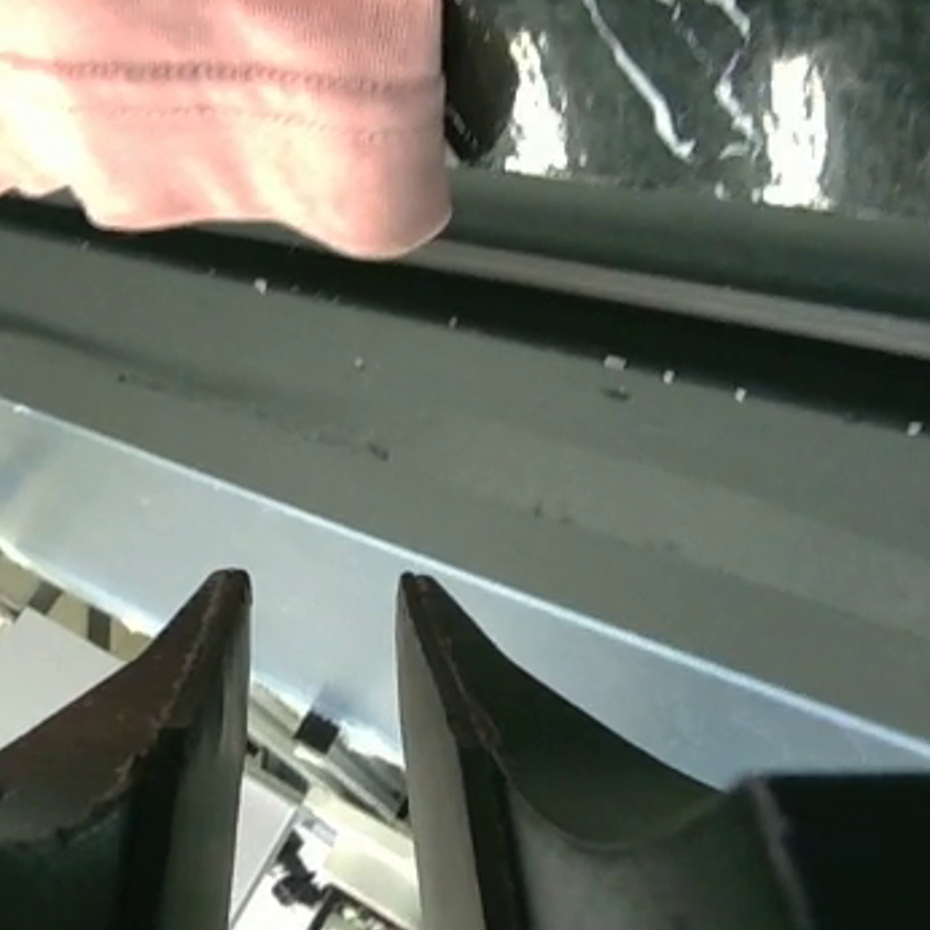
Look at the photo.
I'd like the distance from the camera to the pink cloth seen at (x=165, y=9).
15.1 cm
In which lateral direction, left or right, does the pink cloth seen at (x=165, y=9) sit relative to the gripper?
left
